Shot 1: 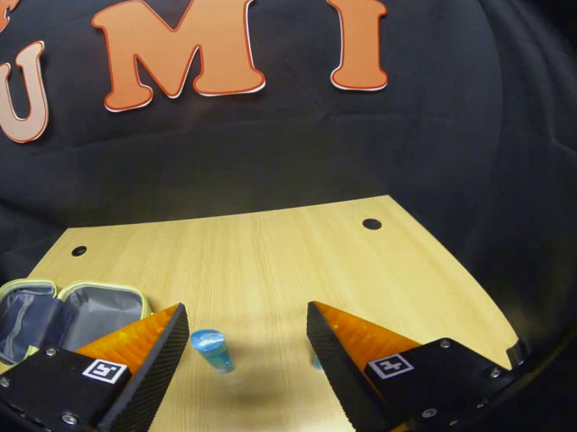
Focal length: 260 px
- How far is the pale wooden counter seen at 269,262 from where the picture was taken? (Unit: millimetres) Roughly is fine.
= 556
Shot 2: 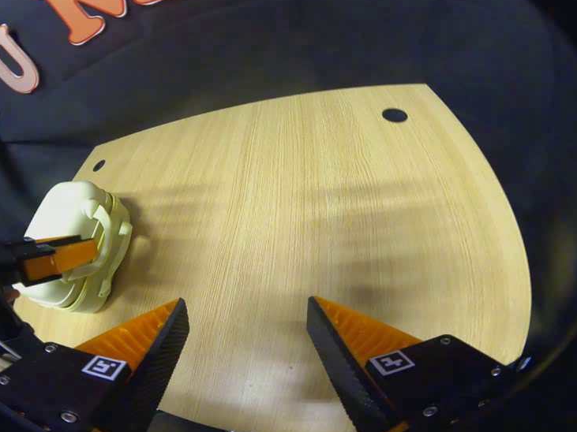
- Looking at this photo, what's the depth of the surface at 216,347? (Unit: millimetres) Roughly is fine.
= 302
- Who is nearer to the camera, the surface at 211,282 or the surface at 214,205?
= surface at 211,282
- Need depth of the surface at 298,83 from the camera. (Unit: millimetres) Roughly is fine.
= 488
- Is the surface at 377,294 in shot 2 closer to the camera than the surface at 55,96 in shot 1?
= Yes
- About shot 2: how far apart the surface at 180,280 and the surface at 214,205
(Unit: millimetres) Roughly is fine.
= 169
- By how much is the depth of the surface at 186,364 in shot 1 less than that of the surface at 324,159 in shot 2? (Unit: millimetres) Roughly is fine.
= 145
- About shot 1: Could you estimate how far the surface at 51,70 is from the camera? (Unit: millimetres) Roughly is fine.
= 308
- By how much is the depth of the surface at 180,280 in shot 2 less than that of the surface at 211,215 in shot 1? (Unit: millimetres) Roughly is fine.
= 338
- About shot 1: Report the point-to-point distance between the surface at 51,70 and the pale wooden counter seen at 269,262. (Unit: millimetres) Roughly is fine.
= 796
